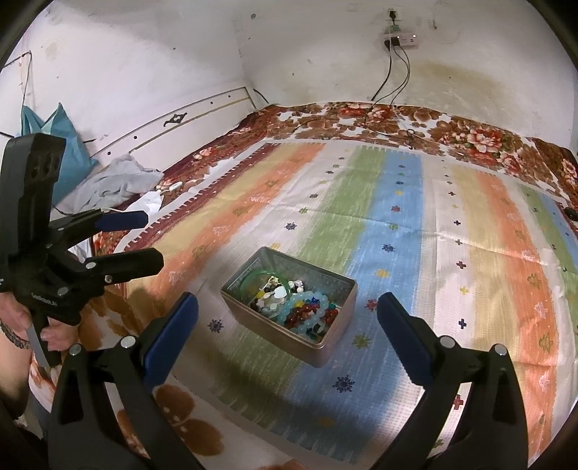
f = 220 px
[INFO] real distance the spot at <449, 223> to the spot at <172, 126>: 116.8 centimetres
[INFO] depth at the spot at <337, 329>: 21.0 centimetres
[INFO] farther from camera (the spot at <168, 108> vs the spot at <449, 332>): The spot at <168, 108>
